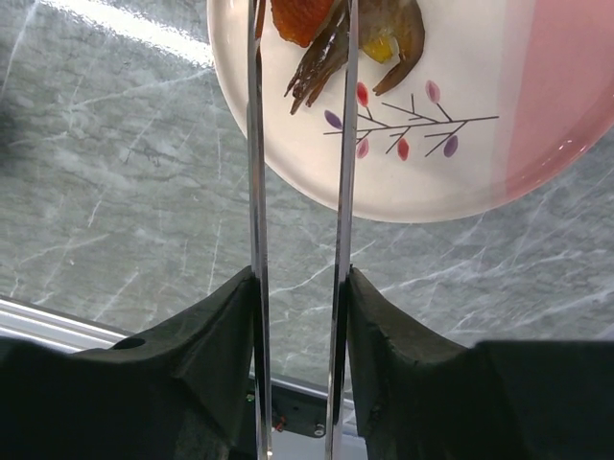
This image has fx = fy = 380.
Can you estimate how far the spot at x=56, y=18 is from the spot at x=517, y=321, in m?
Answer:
0.369m.
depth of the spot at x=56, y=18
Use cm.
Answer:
19.4cm.
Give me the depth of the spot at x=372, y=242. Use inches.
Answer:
10.5in.
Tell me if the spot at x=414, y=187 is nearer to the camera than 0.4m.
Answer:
Yes.
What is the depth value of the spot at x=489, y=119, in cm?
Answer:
20.0cm.
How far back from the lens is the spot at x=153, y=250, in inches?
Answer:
11.4in.
